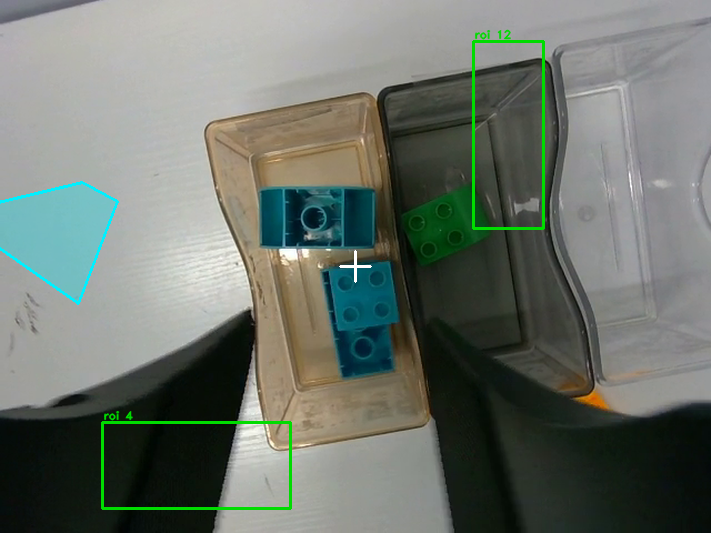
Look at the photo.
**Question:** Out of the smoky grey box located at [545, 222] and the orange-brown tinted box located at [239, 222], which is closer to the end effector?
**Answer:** The orange-brown tinted box

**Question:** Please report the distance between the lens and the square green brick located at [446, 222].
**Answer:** 9.6 inches

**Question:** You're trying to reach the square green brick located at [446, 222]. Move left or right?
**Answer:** Right

